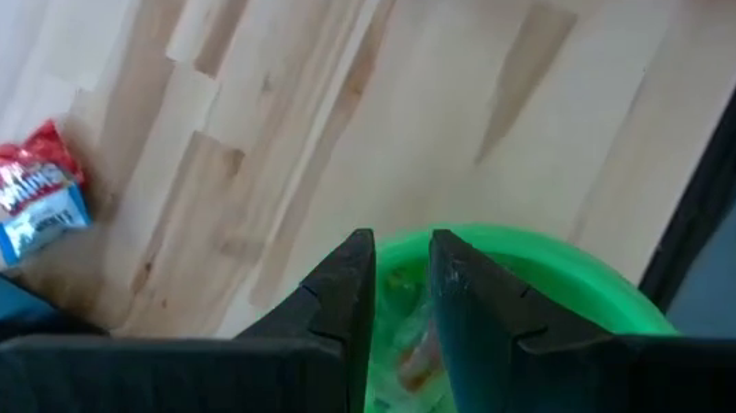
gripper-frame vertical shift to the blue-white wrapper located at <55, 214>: 79 millimetres down
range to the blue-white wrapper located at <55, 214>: 315 millimetres
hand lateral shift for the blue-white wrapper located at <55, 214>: 232 millimetres to the left
